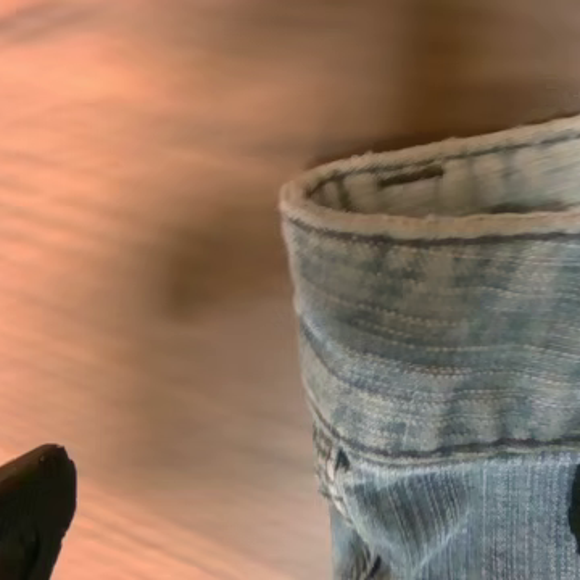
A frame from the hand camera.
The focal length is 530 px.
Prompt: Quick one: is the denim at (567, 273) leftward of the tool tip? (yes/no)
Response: no

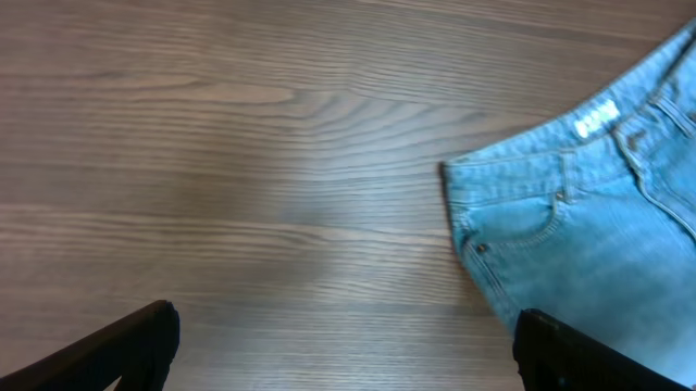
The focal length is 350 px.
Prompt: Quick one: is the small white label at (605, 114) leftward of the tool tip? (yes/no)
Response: no

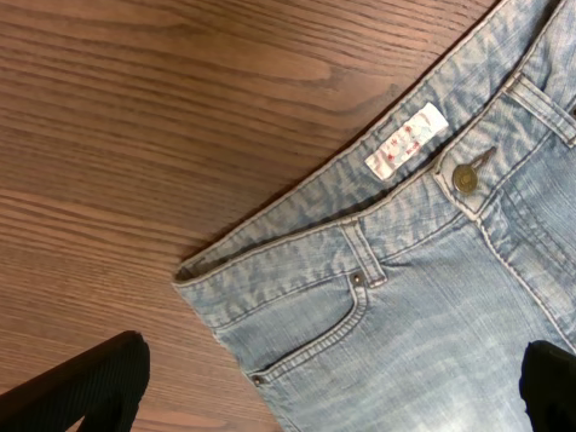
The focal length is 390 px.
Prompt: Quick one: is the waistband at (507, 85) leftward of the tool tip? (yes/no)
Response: no

